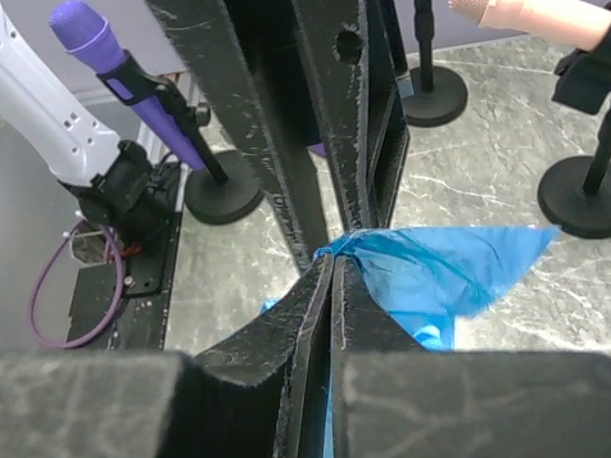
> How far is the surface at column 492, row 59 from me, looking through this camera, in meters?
0.706 m
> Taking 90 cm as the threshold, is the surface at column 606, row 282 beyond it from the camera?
No
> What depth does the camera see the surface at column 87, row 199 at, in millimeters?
575 mm
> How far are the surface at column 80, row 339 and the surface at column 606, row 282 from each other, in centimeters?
58.9 cm
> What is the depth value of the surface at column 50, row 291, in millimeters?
667 mm
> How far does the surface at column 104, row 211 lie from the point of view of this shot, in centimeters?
58.7 cm
